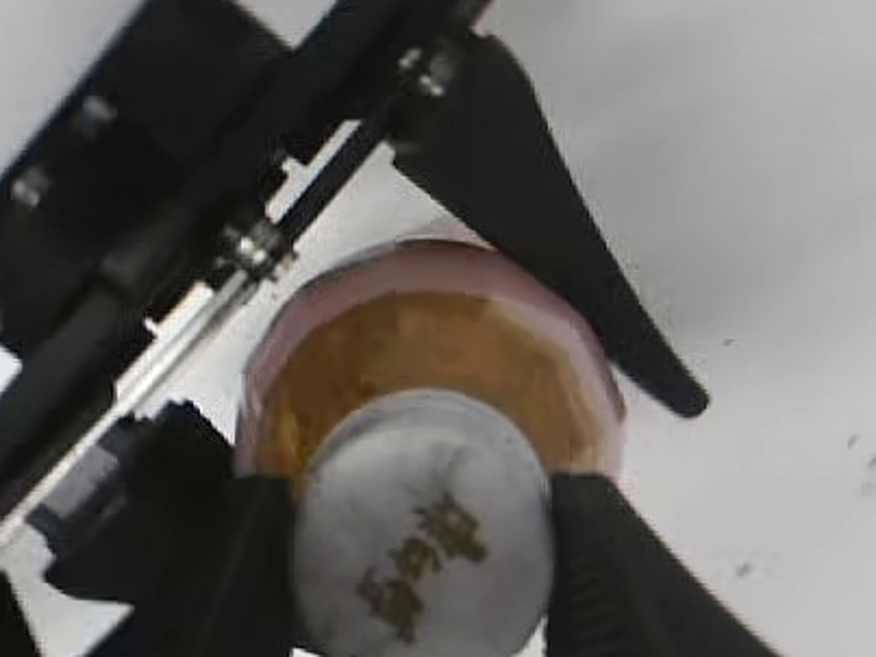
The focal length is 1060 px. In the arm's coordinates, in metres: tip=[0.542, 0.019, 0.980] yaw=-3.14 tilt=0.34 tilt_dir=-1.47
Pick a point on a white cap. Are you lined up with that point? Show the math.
White cap: pixel (420, 538)
Where the gripper would land: (425, 557)
Error right in the image ~ 0.000 m
Error up in the image ~ 0.006 m
Image right, in the arm's axes = (cos(yaw), sin(yaw)) = (cos(-3.14), sin(-3.14)) = (-1.000, -0.002)
Image up, in the arm's axes = (-sin(yaw), cos(yaw)) = (0.002, -1.000)
Move = error right * image right + error up * image up = 0.000 * (-1.000, -0.002) + 0.006 * (0.002, -1.000) = (0.000, -0.006) m
Goal = tip + move = (0.542, 0.019) + (0.000, -0.006) = (0.542, 0.013) m
Length of the move = sqrt(0.000**2 + (-0.006)**2) = 0.006 m
Lined up (within 0.02 m)? 0.006 < 0.02, so yes
